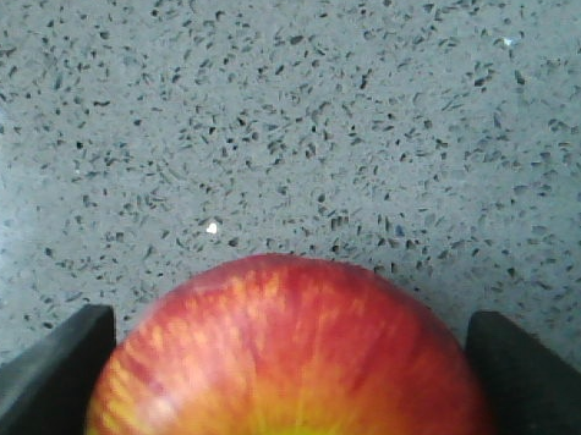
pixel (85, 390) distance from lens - 9.9 cm.
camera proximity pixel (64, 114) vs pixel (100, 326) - Pixel (100, 326).
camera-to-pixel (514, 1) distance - 16.1 cm.
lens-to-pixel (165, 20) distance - 15.9 cm.
